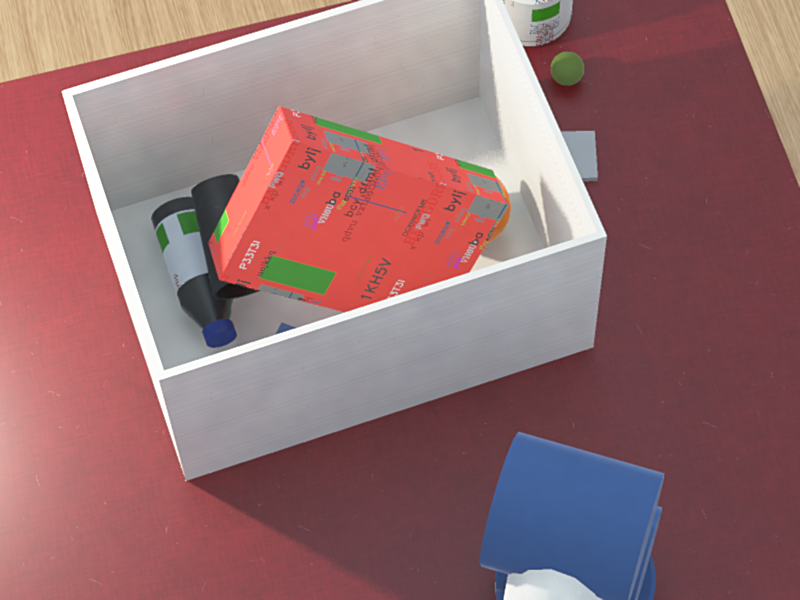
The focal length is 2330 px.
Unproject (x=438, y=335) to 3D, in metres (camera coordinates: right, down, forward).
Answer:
(0.034, 0.031, 2.045)

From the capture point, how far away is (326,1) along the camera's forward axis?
309.1 centimetres

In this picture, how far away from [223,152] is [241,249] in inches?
8.26

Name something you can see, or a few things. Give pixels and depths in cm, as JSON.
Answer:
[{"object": "bottle", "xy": [192, 271], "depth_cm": 216.7}]

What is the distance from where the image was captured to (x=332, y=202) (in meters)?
2.042

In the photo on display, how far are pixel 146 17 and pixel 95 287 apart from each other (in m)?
0.938

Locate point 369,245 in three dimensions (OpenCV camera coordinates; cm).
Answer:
(-2.7, -4.9, 208.1)

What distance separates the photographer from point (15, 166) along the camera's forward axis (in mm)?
2285

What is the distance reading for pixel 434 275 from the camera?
2120mm

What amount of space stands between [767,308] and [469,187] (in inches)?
12.86

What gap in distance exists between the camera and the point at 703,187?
7.406ft

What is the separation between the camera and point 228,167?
2.260 m

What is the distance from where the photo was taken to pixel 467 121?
7.524 feet

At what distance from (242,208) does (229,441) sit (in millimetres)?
211

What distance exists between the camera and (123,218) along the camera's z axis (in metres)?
2.252

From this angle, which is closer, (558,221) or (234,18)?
(558,221)

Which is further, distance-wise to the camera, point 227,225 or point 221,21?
point 221,21

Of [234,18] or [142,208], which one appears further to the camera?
[234,18]
